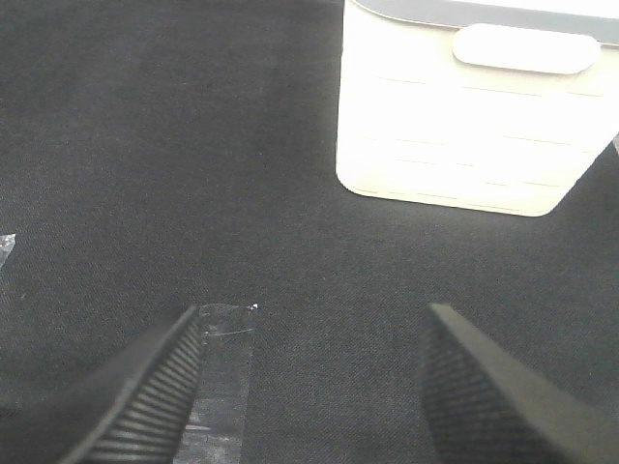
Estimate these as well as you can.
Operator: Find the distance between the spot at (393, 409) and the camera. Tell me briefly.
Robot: About 0.350m.
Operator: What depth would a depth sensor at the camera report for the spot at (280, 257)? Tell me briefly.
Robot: 0.427m, roughly.
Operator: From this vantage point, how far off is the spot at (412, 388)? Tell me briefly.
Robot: Estimated at 0.360m.
